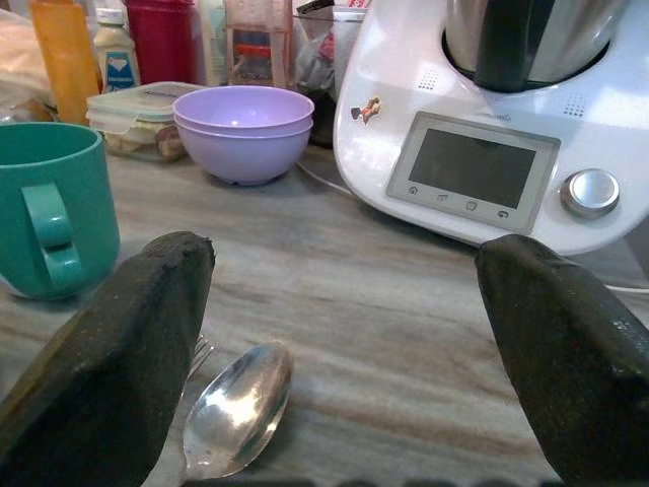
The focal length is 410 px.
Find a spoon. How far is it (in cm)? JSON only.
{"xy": [236, 412], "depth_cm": 18.0}
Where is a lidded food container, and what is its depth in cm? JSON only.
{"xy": [142, 119], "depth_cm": 42.7}
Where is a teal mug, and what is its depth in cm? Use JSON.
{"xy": [52, 207], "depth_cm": 20.5}
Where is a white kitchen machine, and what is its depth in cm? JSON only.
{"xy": [486, 132], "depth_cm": 34.0}
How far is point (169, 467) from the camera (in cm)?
17.4
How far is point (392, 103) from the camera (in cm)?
37.5
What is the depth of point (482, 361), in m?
0.24
